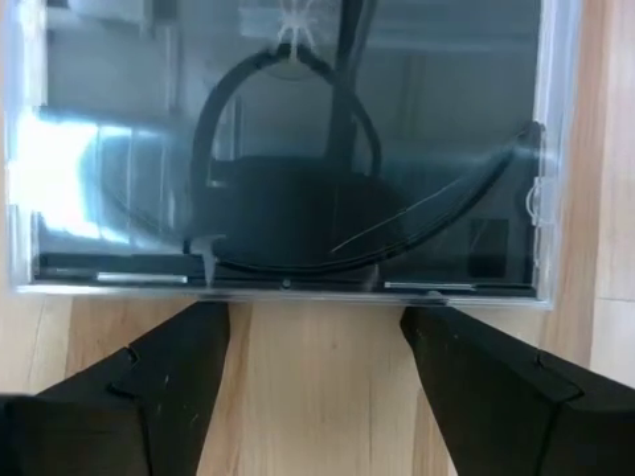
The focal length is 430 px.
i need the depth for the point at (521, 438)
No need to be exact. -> 0.07 m
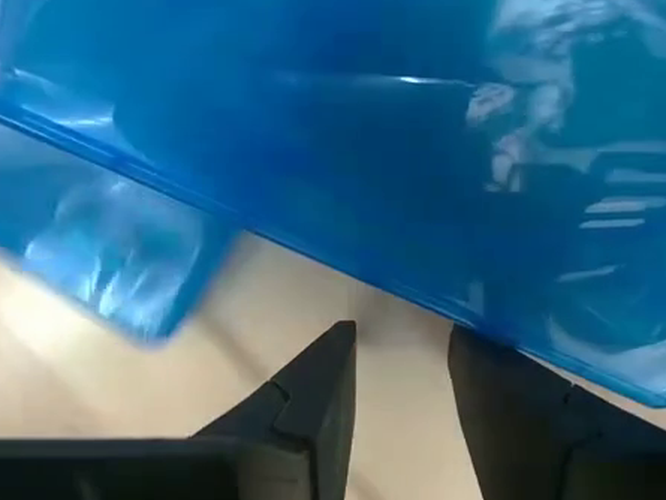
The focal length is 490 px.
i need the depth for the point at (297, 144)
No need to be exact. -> 0.09 m
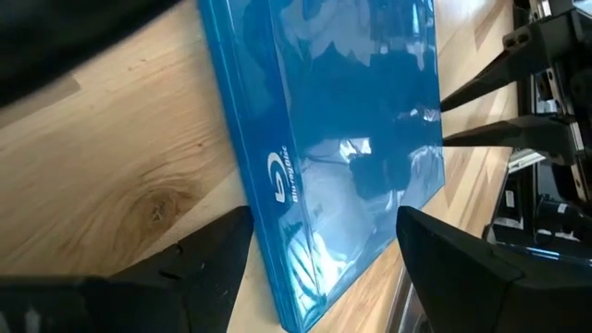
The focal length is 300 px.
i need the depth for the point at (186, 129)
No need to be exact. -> 0.08 m
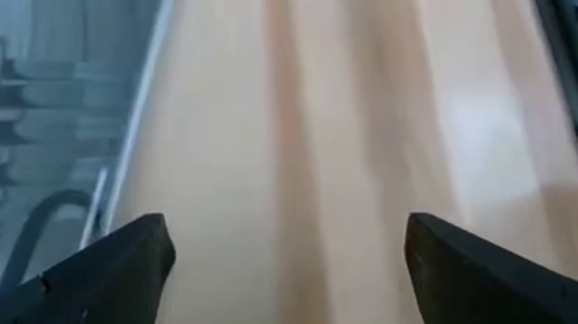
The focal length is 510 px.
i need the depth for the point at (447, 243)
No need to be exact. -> 0.09 m
